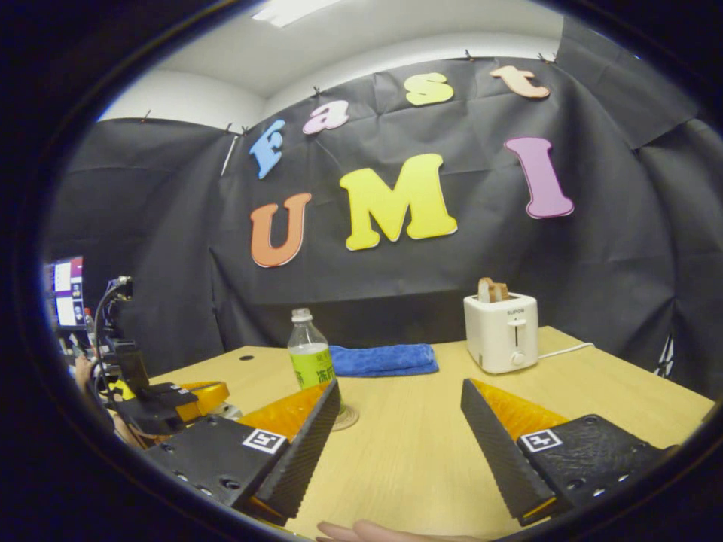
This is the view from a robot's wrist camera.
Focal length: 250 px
> which is deeper the spot at column 402, row 391 or the spot at column 357, row 360
spot at column 357, row 360
> how far is the spot at column 452, row 219 from the spot at column 357, row 360 in real life
Use centimeters.
50.0
> Can you tell how far the spot at column 491, row 213 is from the camera, in centimeters?
57.3
> How far does the camera sit from the spot at column 452, row 219, in centimeters?
63.7
> How far into the scene is the spot at column 483, row 279, counting from the camera, in centimeters?
50.0
